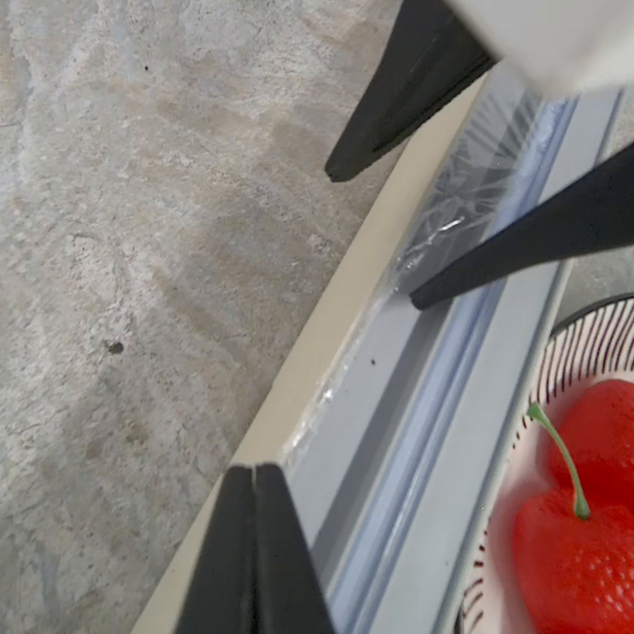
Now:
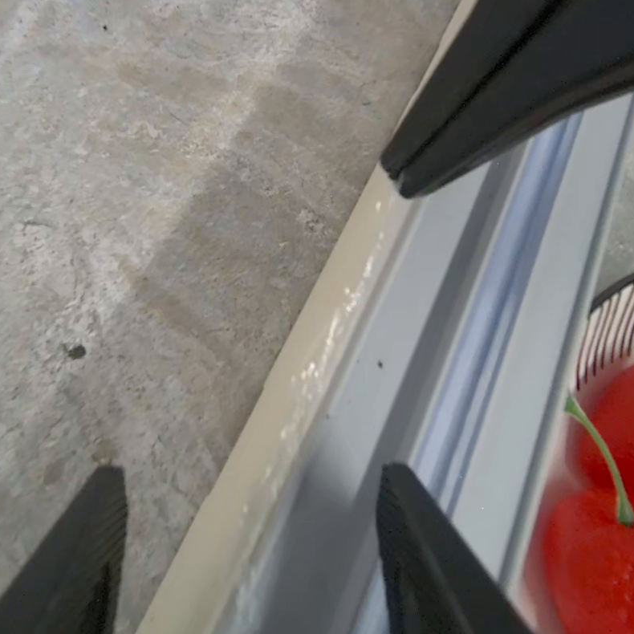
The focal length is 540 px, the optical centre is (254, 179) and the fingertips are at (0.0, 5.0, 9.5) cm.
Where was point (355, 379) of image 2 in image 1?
[352, 372]
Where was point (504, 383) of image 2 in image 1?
[472, 388]
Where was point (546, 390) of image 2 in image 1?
[509, 397]
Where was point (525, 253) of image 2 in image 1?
[497, 278]
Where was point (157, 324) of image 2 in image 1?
[184, 328]
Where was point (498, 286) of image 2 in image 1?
[472, 307]
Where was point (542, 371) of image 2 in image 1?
[506, 381]
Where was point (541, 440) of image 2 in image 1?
[501, 440]
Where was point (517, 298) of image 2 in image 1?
[487, 317]
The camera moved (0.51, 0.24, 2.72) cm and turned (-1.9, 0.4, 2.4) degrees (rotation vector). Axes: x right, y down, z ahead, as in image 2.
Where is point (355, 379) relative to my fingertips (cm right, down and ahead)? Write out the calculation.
In image 1: (352, 372)
Lens distortion: small, but non-square pixels can throw off triangulation
Depth by eye ≈ 11.1 cm
Right of the camera ≈ 2.1 cm
Down from the camera ≈ 3.9 cm
From the fingertips = (right, down, depth) - fingertips = (2.1, 3.9, 11.1) - (0.0, 5.0, 9.5) = (2.1, -1.1, 1.6) cm
Between the fingers? no
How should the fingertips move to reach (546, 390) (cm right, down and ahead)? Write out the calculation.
In image 1: (509, 397)
Lens distortion: small
Corrected for the turn = (509, 397) rotated by (1.9, -0.4, -2.4) degrees = (510, 365)
Disparity in x = 510 - 546 = -36 px
Pixels from centre = 510 - 254 = 256 px
Depth = (focal length × move right - pixels from centre × move ahead) / disparity = (540 × 0.51 - 256 × 2.72) / (-36) = (275.4 - 696.32) / (-36) = -420.92 / (-36) = 11.7 cm
Right of the camera ≈ 6.3 cm
Down from the camera ≈ 4.3 cm
From the fingertips = (right, down, depth) - fingertips = (6.3, 4.3, 11.7) - (0.0, 5.0, 9.5) = (6.3, -0.7, 2.2) cm
Between the fingers? no
